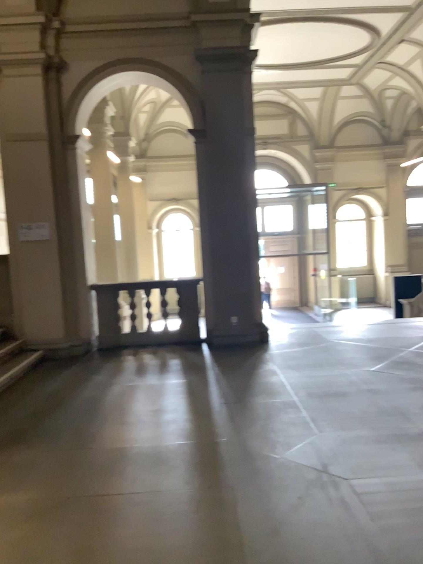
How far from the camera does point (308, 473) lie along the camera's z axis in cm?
308

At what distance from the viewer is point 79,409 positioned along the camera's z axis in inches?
177

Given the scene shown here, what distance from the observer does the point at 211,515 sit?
269cm

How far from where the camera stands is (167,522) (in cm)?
264

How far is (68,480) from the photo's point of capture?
10.4ft

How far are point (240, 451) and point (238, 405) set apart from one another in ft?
3.13

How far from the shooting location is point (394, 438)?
3527 mm

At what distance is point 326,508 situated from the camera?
2684 mm

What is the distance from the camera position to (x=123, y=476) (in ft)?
10.5

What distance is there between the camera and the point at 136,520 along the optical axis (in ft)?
8.78

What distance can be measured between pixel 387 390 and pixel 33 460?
320cm

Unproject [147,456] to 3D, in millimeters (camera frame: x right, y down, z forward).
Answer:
(-462, 1324, 3473)

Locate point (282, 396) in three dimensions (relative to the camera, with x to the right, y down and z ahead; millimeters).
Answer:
(690, 1166, 4566)

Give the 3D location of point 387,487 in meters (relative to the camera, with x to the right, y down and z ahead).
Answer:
(1.08, 1.29, 2.88)
